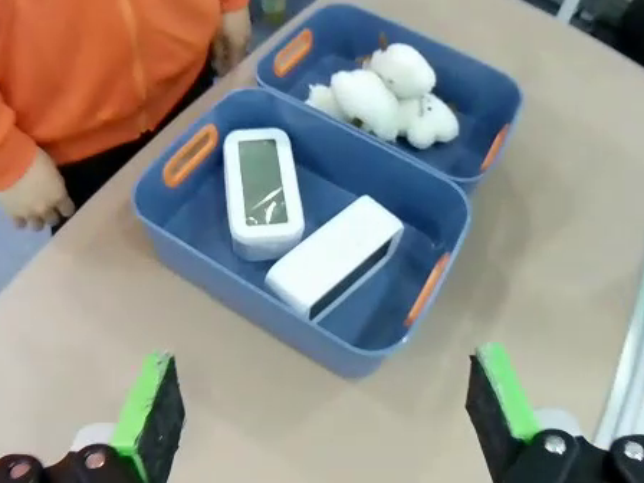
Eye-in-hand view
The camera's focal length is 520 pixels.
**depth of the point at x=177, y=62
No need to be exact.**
Estimated at 60 cm.

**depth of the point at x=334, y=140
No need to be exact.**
Estimated at 53 cm.

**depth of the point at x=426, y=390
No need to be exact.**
Estimated at 48 cm.

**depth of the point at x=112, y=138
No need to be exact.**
Estimated at 63 cm.

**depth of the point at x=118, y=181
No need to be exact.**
Estimated at 56 cm.

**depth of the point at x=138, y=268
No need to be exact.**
Estimated at 51 cm.

